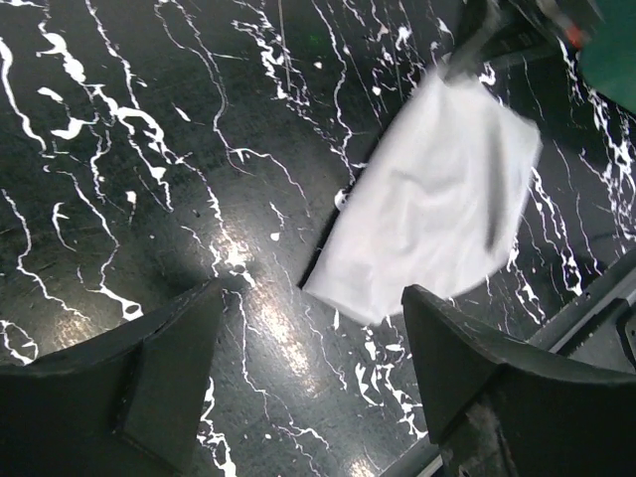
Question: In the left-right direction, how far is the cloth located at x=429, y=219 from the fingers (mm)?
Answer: Right 89 mm

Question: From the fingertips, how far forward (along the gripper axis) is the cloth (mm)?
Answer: 132 mm

